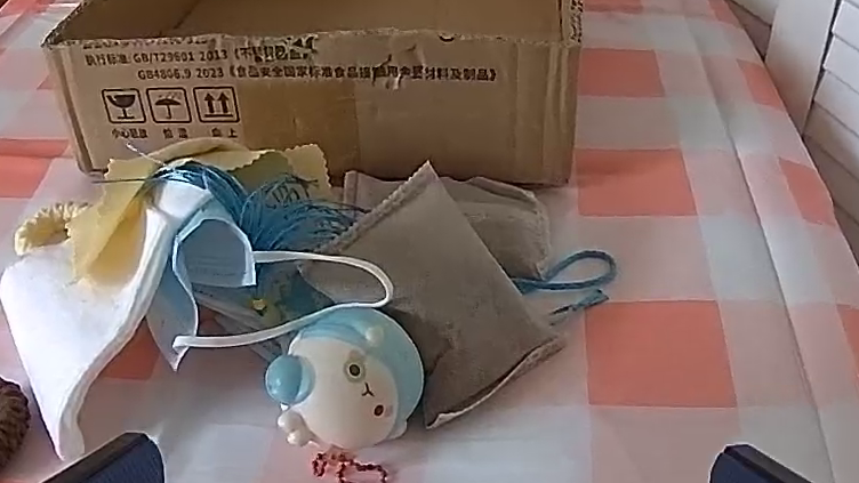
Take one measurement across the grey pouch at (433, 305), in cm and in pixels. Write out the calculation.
Physical size: about 7.6 cm
Endpoints: (366, 215), (496, 389)
Size in pixels = sqrt((496 - 366)^2 + (389 - 215)^2) = 217 px
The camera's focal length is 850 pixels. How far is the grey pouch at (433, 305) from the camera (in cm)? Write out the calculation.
Distance from the camera = focal length * physical size / size in pixels = 850 * 7.6 / 217 = 29.8 cm
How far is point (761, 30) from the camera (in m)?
0.57
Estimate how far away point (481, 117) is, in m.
0.36
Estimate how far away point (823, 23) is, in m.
0.46
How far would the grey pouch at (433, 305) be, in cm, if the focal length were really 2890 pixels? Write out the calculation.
Distance from the camera = focal length * physical size / size in pixels = 2890 * 7.6 / 217 = 101.2 cm
